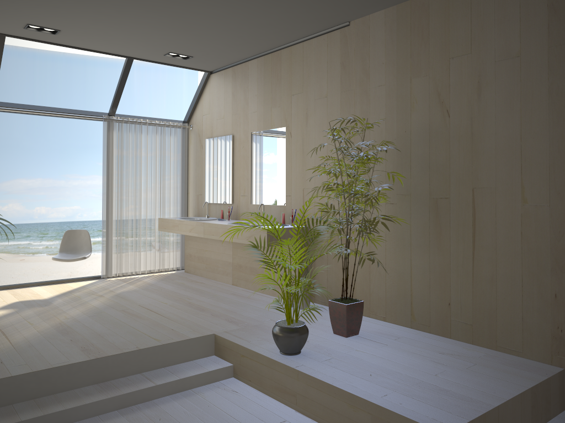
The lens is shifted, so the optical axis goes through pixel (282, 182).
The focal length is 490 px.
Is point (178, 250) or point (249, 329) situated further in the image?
point (178, 250)

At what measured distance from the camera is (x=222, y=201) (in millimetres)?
6306

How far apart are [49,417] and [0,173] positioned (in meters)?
13.7

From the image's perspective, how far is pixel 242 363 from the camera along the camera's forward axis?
3.58 meters

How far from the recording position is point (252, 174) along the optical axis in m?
5.84

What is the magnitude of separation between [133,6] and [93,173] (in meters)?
12.5

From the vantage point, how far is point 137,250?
652cm

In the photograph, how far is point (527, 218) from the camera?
3337 millimetres

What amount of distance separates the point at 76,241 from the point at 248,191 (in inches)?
83.3

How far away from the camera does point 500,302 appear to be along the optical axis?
137 inches

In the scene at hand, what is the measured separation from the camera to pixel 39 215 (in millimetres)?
15080

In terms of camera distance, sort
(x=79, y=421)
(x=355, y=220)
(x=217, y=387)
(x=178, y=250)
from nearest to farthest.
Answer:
(x=79, y=421) < (x=217, y=387) < (x=355, y=220) < (x=178, y=250)

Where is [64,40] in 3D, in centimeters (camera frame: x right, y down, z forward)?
(-234, -153, 525)

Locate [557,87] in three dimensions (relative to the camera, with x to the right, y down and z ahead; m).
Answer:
(1.80, -0.62, 3.20)

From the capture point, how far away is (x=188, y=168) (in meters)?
7.07

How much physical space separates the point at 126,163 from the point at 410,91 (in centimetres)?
392

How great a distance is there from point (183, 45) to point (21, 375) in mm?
3661

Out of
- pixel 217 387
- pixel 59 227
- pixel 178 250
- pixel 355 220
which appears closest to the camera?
pixel 217 387

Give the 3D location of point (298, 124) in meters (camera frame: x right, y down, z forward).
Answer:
(0.17, -0.61, 5.20)

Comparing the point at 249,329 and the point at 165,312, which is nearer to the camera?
the point at 249,329

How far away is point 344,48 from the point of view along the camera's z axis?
4.69 metres

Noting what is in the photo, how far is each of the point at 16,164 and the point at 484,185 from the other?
14705mm

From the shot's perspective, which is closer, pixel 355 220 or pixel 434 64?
pixel 434 64
